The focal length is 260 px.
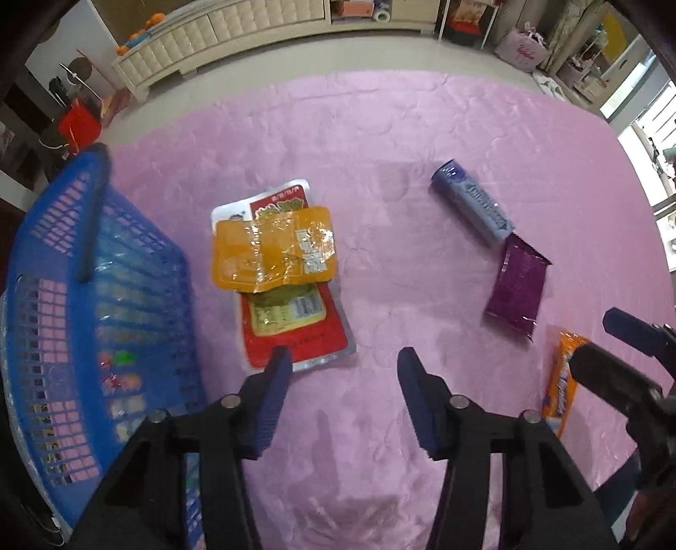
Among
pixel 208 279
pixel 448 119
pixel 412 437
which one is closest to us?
pixel 412 437

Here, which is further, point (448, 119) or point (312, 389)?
point (448, 119)

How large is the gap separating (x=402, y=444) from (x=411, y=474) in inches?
1.08

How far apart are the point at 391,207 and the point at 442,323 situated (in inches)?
3.47

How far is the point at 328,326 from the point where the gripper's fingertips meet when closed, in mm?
30

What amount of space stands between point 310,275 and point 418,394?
0.291 feet

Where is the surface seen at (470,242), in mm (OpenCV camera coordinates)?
(93, -30, 171)

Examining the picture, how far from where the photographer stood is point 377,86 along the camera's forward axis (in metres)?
0.207

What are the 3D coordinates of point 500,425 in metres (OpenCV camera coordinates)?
(0.052, 0.047, 0.064)

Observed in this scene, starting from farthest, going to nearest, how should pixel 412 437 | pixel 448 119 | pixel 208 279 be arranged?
pixel 448 119 → pixel 208 279 → pixel 412 437

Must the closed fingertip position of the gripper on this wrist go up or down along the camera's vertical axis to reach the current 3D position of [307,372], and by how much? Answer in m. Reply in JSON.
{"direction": "down", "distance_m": 0.022}

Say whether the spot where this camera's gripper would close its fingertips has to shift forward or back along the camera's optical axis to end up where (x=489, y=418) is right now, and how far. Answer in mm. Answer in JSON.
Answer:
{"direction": "back", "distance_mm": 66}

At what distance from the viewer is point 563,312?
0.157 meters

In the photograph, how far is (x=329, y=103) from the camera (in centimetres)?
20.2

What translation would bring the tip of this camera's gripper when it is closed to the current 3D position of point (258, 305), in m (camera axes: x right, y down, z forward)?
(-0.052, -0.021, 0.027)

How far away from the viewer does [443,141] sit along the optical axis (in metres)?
0.190

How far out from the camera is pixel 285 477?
0.461ft

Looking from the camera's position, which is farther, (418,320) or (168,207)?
(168,207)

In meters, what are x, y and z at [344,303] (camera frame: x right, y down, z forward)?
(0.001, 0.013, 0.165)

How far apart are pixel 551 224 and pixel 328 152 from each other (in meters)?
0.207

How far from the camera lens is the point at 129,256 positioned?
0.123m

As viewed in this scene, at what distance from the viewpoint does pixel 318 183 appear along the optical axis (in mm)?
184

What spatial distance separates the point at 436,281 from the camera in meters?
0.166

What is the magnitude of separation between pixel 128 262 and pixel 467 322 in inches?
8.88

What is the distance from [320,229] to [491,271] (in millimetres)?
124

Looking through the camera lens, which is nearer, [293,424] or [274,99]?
[293,424]

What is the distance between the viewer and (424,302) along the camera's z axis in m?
0.163
